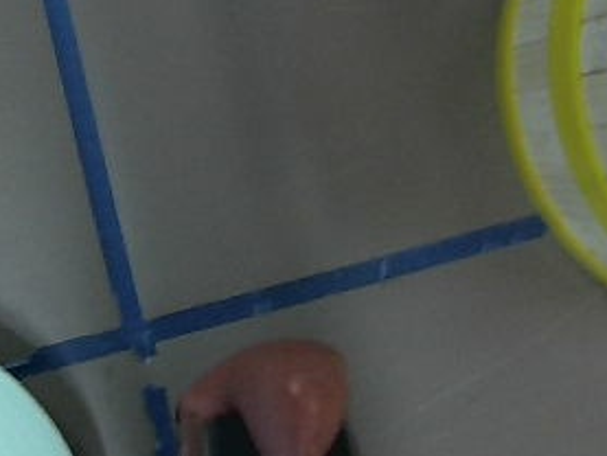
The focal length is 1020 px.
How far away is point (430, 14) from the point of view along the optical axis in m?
0.435

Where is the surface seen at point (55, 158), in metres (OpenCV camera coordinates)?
(-0.102, -0.028, 0.412)

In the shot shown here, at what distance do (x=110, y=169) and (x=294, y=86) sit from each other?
0.085 metres

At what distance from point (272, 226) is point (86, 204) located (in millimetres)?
78

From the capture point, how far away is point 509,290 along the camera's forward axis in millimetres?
449

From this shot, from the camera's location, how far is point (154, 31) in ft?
1.362

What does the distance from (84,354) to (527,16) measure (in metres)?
0.225

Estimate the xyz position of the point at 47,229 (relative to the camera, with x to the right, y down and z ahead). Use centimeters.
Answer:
(-10.6, 0.1, 41.4)

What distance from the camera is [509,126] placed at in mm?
434

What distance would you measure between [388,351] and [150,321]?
102 millimetres

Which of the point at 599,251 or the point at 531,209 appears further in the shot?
the point at 531,209

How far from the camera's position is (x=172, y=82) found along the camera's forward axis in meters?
0.418

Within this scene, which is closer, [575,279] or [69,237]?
[69,237]

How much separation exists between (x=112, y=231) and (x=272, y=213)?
6.7 centimetres

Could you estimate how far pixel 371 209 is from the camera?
0.437 metres

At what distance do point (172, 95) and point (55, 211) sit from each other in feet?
0.224

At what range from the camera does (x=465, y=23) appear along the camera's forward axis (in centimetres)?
43.8

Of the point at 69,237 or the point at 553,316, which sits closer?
the point at 69,237

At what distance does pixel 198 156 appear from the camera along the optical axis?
422 millimetres

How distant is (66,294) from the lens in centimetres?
41.7

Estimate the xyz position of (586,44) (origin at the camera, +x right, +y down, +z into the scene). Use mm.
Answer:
(97, -64, 360)
